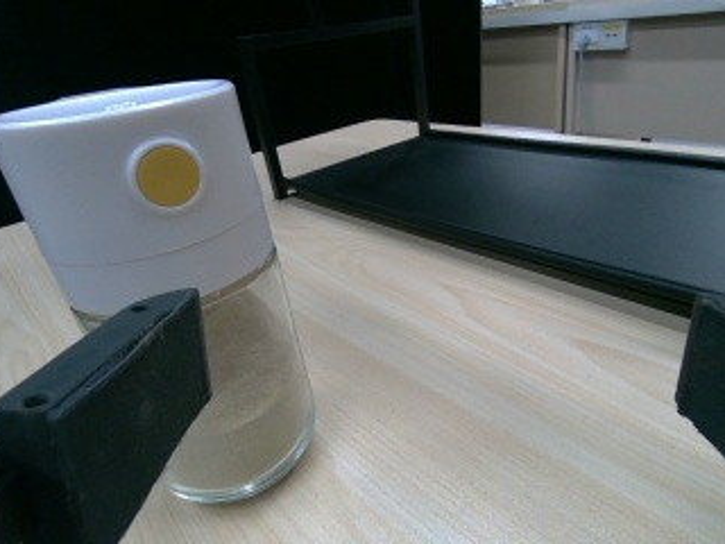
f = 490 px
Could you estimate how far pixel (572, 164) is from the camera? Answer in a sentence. The camera sees pixel (572, 164) at a depth of 424 millimeters.
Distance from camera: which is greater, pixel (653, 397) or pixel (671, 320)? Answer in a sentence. Of pixel (653, 397) and pixel (671, 320), the one with the larger depth is pixel (671, 320).
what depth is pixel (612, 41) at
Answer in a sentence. From the viewpoint of this photo, pixel (612, 41) is 1233 millimeters away.
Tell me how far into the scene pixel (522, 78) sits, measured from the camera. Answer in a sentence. The range from the camera to pixel (522, 78) is 1446 millimeters.
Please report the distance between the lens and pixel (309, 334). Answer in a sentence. Seen from the camera, pixel (309, 334) lies at a depth of 261 millimeters.
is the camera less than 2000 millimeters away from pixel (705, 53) Yes
